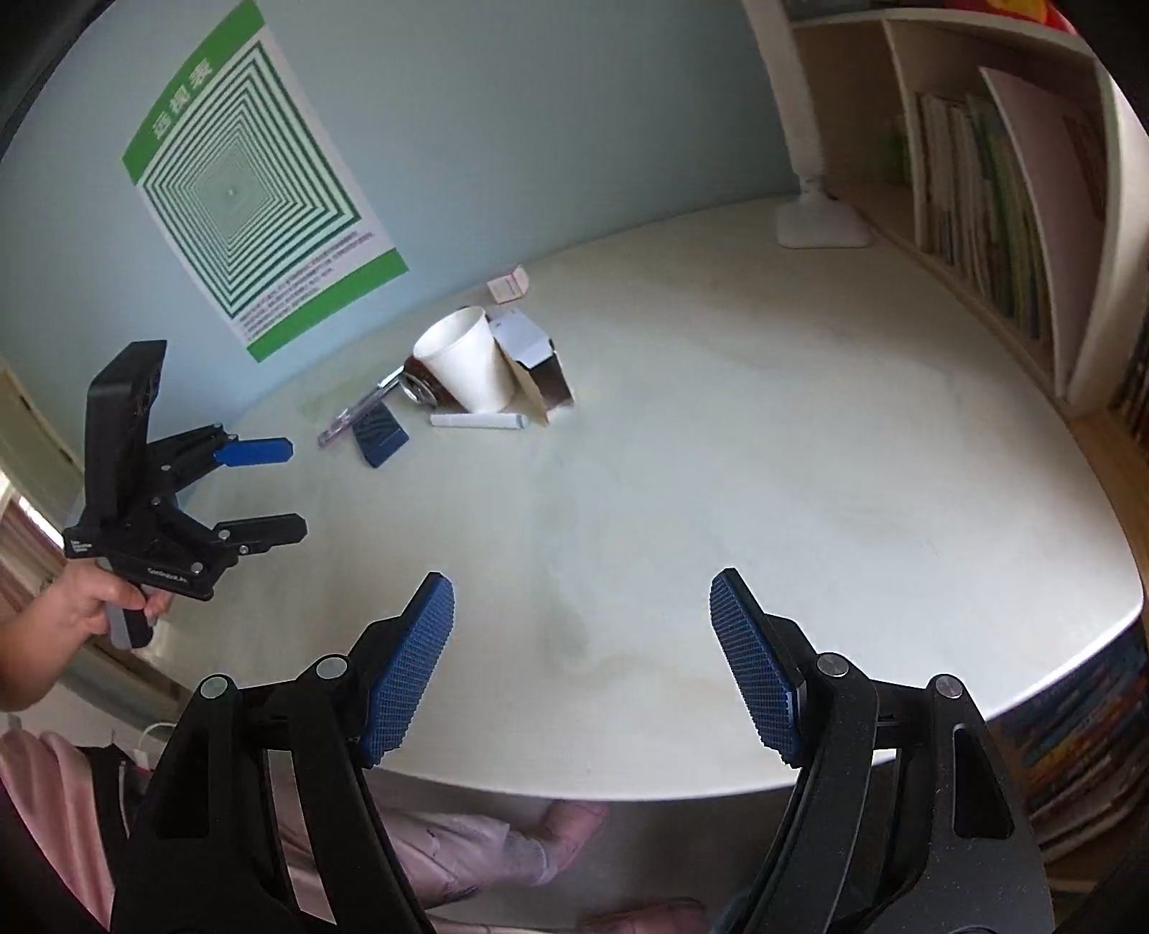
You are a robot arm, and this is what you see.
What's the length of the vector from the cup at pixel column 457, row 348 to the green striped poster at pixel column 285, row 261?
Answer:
roughly 60.6cm
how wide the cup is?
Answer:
5.8cm
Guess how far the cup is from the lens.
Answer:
34.0cm or so.
